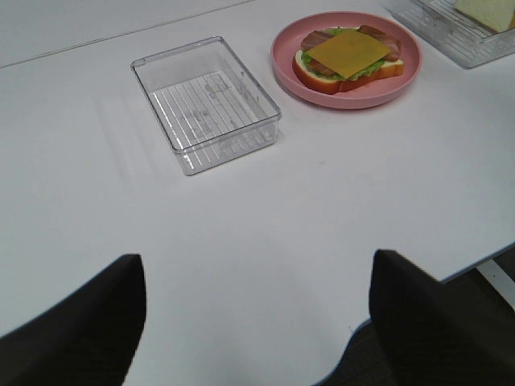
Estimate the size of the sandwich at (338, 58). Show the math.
Physical size ≈ 15.4 cm
Edges: (293, 67), (400, 48)
Size in the image = √((400 - 293)² + (67 - 48)²) = 109 px
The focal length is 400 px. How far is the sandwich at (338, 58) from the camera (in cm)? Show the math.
Depth = focal length · physical size / size in the image = 400 · 15.4 / 109 = 56.5 cm
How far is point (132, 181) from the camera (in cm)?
46.4
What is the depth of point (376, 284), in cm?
11.6
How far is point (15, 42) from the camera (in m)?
0.664
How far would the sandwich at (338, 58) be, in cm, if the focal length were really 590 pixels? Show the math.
Depth = focal length · physical size / size in the image = 590 · 15.4 / 109 = 83.4 cm
